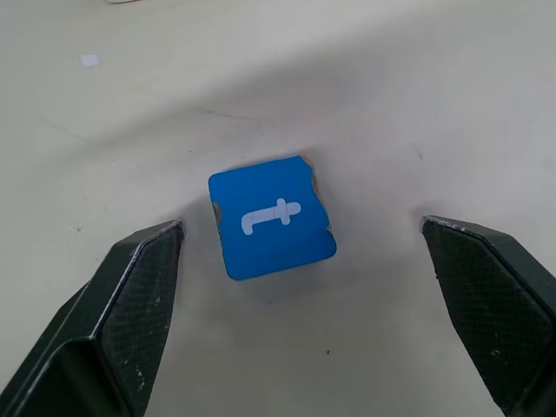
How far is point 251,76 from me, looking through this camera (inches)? Maybe 4.7in.
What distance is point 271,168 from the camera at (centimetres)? 10.3cm or so.
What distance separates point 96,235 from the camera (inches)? Looks like 4.0in.
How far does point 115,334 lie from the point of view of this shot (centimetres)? Somewhere near 6.0cm.
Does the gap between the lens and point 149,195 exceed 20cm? nope
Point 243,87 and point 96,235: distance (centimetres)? Somewhere around 6.7cm.
